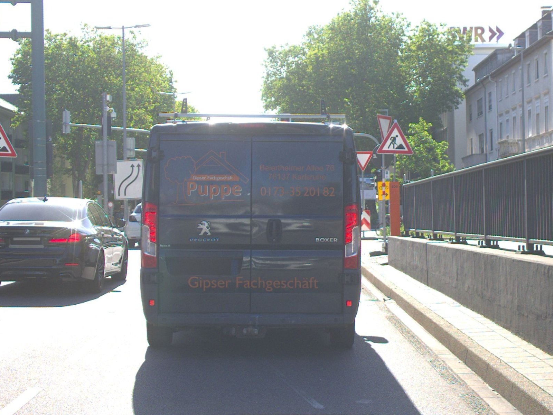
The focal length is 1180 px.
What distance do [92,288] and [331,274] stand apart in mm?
7679

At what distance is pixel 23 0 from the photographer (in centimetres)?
3093

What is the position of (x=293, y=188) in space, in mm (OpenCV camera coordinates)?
(152, -165, 10520)

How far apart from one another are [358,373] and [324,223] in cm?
135

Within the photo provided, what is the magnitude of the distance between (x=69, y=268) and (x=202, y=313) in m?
6.46

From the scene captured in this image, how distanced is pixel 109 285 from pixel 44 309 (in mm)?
4298

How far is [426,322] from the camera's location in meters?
14.1

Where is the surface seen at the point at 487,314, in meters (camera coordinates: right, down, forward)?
(2.34, 1.18, 13.09)

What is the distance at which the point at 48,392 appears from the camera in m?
9.07

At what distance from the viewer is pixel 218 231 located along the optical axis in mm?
10467

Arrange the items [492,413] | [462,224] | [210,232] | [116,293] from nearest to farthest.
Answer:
[492,413]
[210,232]
[462,224]
[116,293]

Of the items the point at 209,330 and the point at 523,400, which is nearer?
the point at 523,400

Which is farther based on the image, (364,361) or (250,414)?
(364,361)

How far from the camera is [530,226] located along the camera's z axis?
12.4m

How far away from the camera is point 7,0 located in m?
30.9

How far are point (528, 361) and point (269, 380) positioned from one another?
213cm

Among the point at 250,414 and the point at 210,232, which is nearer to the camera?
the point at 250,414

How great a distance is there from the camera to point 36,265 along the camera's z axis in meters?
16.7

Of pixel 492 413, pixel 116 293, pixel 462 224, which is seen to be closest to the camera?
pixel 492 413

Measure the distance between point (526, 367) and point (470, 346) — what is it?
5.06ft

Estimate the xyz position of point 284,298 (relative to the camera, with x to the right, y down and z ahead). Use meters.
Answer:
(0.07, 0.81, 10.56)

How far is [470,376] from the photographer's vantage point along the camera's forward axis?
9.97 meters

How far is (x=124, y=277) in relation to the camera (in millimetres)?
20472
